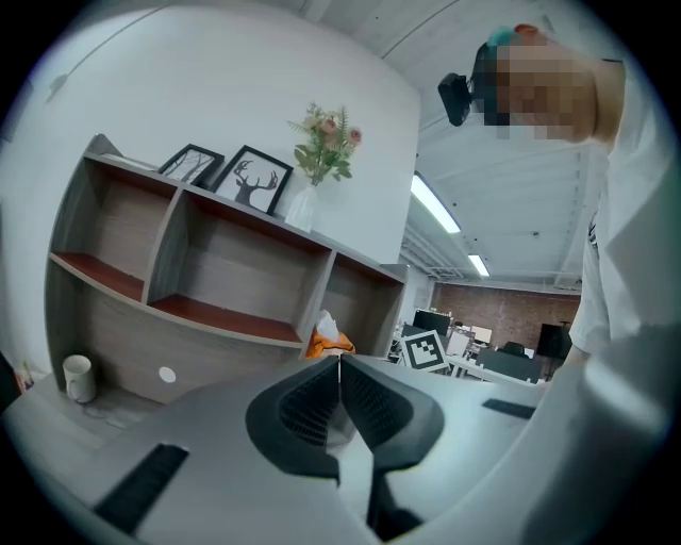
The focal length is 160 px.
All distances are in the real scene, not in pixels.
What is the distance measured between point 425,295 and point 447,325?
8.476 ft

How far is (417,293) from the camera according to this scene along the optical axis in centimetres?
442.2

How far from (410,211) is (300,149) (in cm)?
283.1

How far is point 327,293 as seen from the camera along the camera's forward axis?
482 millimetres

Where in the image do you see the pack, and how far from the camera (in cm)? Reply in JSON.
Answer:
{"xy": [327, 342], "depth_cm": 31.0}

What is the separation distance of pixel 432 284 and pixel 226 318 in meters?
5.430

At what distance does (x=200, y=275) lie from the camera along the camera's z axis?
309mm

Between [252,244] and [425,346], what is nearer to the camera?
[425,346]

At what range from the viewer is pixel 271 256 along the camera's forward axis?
15.53 inches

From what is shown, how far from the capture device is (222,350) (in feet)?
1.109

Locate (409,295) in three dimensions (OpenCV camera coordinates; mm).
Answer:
(1865, 632, 4267)

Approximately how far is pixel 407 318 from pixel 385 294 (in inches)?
168.20

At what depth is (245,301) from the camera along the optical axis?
367 millimetres

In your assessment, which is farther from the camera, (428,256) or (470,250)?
(428,256)

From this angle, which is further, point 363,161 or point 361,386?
point 363,161

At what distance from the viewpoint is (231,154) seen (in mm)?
326

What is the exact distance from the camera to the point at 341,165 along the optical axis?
1.177ft

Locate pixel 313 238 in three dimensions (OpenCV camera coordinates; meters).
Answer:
(-0.059, -0.069, 0.320)
